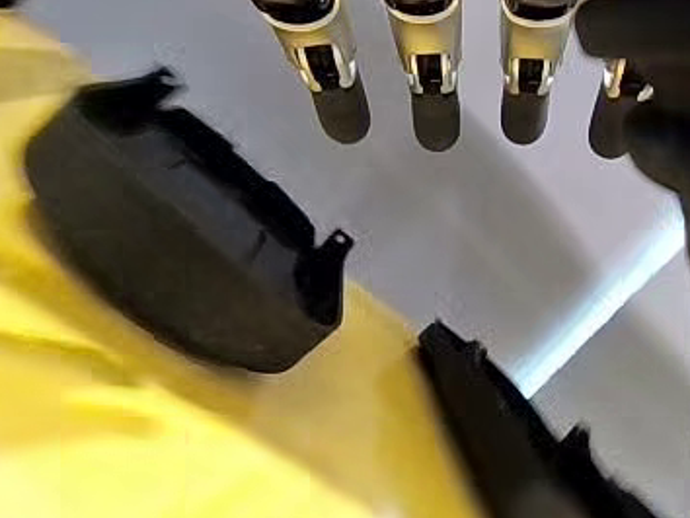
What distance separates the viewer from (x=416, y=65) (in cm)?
18.6

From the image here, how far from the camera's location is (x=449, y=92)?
0.635 feet

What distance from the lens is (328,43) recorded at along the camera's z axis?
16.3 centimetres

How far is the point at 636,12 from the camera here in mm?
57

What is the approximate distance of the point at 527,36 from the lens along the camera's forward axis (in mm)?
164

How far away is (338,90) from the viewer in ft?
0.587
